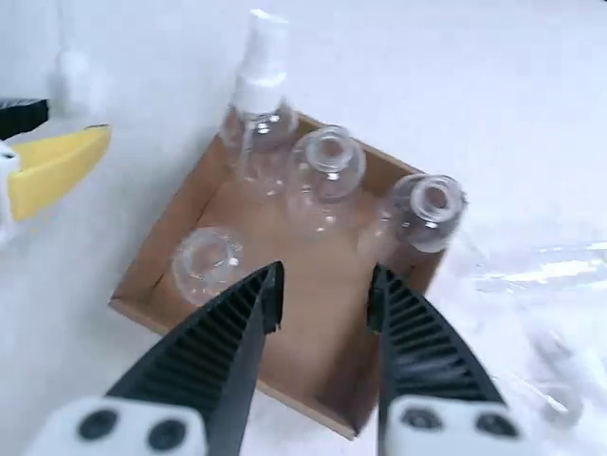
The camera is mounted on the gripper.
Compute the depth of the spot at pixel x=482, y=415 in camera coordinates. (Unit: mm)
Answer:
76 millimeters
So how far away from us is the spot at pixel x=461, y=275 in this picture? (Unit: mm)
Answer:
301 millimeters
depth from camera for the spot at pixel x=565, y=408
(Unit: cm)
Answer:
27.5 centimeters
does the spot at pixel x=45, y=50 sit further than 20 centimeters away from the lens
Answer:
Yep
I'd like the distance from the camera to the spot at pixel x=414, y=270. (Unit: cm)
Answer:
28.7 centimeters
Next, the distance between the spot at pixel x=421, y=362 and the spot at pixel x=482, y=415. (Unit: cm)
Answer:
1.8 centimeters
